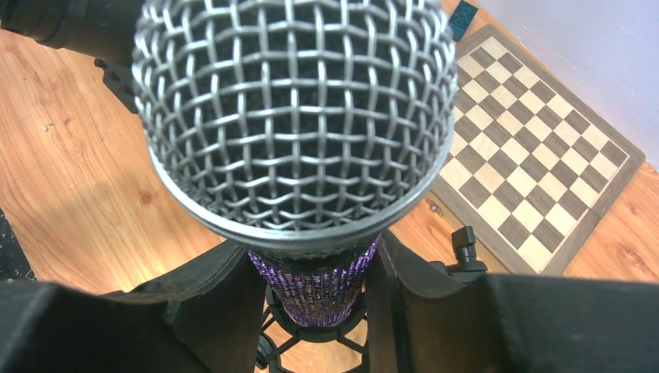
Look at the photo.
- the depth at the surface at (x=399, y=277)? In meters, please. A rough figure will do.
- around 0.08 m
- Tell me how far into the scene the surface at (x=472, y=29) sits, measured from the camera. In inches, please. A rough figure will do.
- around 20 in
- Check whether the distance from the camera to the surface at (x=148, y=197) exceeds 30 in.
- no
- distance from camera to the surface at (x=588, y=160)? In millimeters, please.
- around 435 mm
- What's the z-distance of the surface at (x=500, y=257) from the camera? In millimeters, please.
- around 364 mm
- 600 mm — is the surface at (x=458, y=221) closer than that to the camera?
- yes
